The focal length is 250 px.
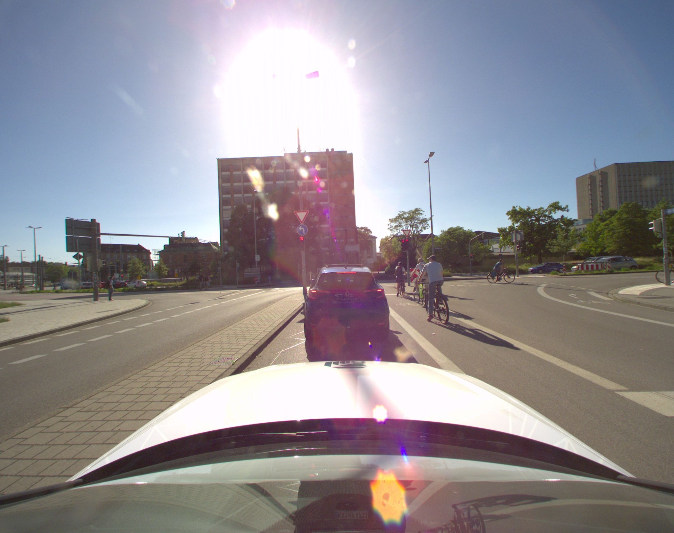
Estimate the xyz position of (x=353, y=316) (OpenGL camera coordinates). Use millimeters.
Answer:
(230, -1005, -4969)

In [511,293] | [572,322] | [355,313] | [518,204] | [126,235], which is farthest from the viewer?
[518,204]

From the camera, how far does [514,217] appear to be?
1864 inches

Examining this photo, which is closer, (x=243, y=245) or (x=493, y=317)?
(x=493, y=317)

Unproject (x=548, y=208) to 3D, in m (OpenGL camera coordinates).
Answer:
(37.71, 10.20, -46.03)

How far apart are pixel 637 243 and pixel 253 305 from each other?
66.4 m

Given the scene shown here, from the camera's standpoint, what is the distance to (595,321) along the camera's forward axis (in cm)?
645

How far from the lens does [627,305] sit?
841 cm

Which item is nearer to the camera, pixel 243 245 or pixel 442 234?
pixel 442 234

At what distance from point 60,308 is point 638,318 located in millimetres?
25876

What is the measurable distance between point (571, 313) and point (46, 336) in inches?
607

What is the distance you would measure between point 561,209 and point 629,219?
13.9m

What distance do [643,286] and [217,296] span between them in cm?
2296

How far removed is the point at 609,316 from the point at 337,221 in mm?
74928

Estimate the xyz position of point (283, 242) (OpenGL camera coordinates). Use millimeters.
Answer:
(-11802, 4520, -50947)

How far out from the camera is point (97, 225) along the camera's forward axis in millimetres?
19874

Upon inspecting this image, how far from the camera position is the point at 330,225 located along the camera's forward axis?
79846 millimetres

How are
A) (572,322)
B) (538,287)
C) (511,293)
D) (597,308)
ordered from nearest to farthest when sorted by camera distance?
(572,322), (597,308), (511,293), (538,287)

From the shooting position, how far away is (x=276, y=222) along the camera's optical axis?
50575 millimetres

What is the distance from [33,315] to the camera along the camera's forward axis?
12.1 m

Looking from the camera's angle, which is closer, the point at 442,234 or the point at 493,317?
the point at 493,317

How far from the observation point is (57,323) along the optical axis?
8878mm

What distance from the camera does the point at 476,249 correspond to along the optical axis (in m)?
45.3
